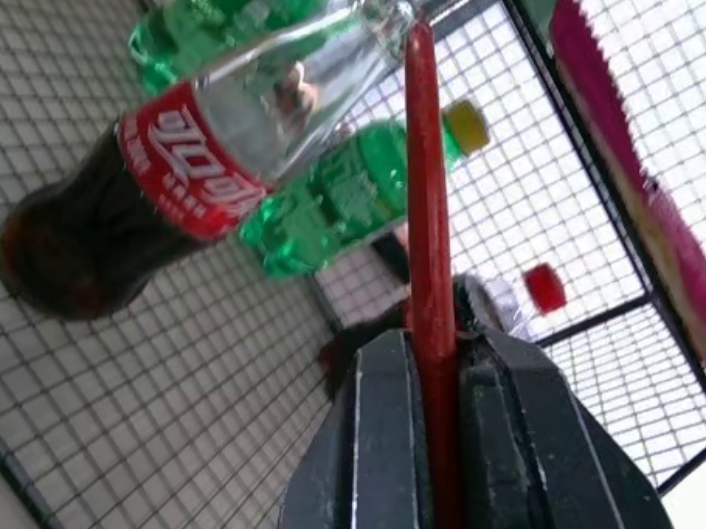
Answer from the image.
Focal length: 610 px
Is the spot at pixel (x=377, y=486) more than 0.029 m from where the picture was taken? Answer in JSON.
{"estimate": true}

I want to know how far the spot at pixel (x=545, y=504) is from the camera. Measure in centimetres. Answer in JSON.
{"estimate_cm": 6.0}

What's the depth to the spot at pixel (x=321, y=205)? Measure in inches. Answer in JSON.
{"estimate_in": 13.9}

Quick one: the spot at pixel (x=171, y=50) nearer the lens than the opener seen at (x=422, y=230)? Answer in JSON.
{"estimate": false}

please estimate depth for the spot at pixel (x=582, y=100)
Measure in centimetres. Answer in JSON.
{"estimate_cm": 18.3}

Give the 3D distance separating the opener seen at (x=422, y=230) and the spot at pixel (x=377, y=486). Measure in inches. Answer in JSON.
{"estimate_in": 1.5}

